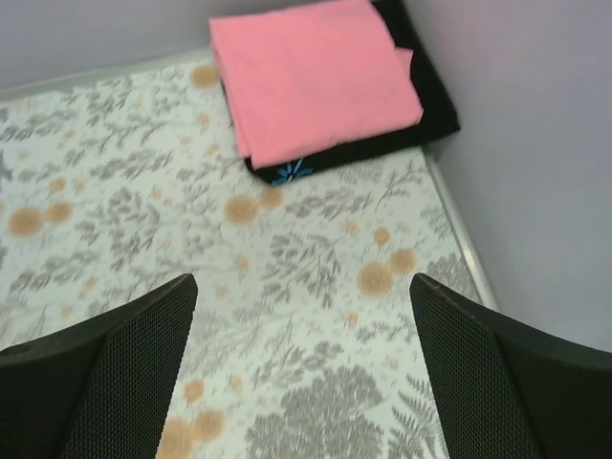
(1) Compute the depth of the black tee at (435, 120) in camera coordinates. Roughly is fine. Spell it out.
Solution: Four hundred sixty-one millimetres.
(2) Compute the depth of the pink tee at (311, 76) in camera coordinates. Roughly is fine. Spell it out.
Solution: Four hundred sixty-two millimetres.
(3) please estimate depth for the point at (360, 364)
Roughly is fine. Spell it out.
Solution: Four hundred twelve millimetres.
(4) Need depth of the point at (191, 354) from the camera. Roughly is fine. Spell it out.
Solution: Four hundred thirteen millimetres.
